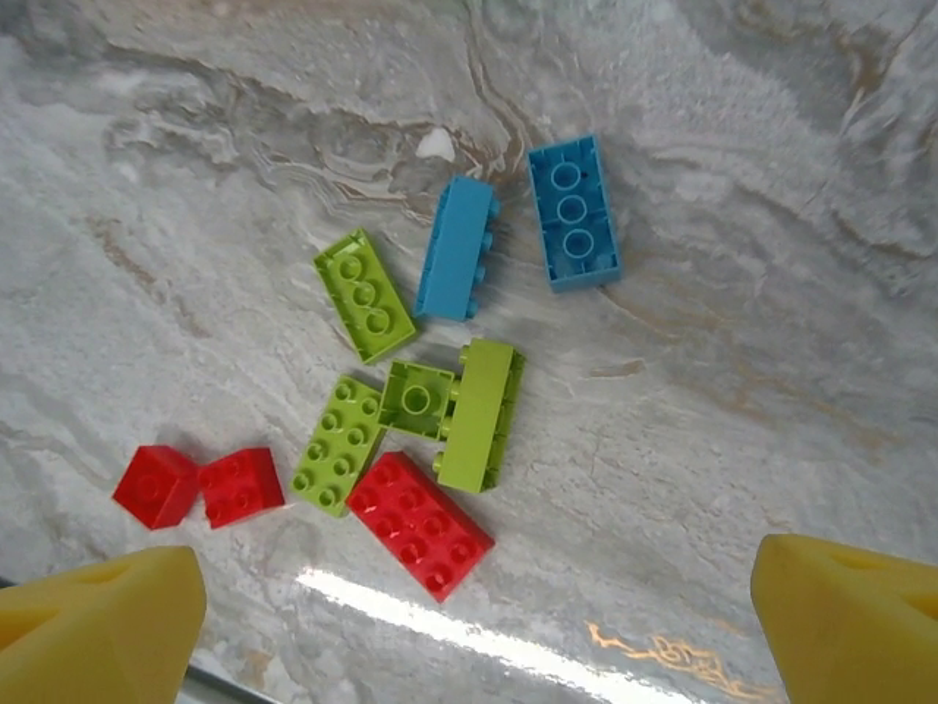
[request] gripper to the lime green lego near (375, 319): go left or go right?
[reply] left
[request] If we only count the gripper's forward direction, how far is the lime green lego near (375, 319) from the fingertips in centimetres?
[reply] 19.6
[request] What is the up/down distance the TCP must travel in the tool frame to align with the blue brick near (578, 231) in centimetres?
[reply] up: 1.3
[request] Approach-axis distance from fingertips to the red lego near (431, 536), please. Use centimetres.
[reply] 12.1
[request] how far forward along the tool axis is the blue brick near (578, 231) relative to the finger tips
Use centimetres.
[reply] 17.9
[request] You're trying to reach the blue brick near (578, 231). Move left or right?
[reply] right
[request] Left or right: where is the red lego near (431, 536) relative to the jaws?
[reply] left
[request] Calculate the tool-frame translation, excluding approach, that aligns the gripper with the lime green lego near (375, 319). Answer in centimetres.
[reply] left: 4.8; down: 3.5
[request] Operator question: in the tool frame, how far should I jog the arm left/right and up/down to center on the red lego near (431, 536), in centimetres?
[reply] left: 1.8; down: 10.6
